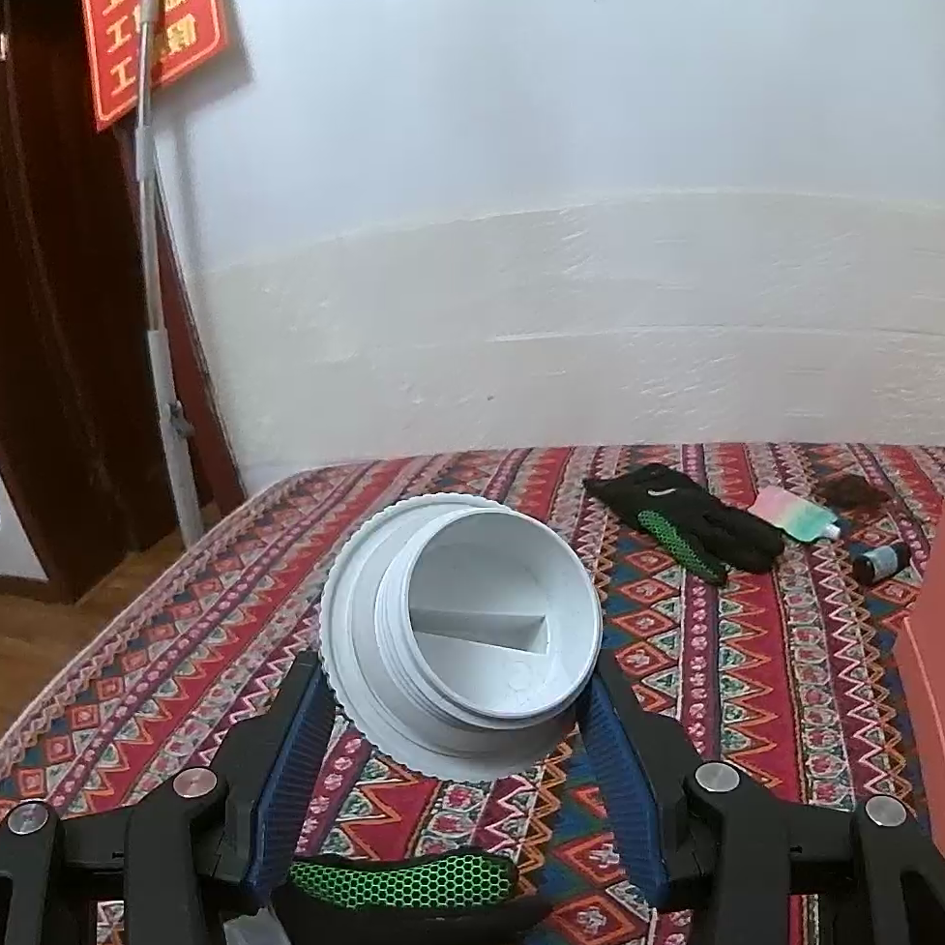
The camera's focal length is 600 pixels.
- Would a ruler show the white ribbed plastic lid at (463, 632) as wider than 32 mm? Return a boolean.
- True
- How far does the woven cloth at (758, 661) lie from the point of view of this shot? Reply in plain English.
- The range from the camera to the woven cloth at (758, 661) is 36.9 cm.
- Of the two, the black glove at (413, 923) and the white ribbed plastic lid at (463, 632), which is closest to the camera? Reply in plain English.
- Comparing the black glove at (413, 923) and the white ribbed plastic lid at (463, 632), the smaller distance from the camera belongs to the white ribbed plastic lid.
